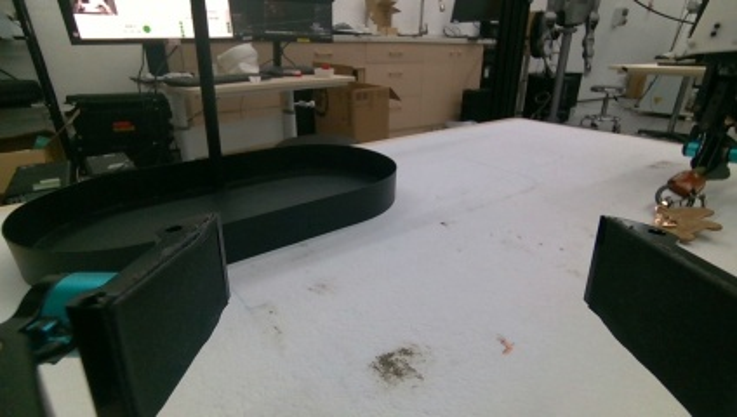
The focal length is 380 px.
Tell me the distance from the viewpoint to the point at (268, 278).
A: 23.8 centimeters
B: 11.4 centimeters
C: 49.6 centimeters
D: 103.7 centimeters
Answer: A
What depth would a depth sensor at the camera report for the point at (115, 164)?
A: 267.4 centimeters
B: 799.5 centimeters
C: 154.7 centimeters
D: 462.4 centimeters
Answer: C
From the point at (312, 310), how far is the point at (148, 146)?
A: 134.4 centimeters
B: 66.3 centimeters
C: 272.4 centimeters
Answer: C
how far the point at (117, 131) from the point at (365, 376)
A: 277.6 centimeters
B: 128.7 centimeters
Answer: A
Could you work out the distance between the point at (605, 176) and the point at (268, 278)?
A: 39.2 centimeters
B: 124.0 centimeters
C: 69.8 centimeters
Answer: A
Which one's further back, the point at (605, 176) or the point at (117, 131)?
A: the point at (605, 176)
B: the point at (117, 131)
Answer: B
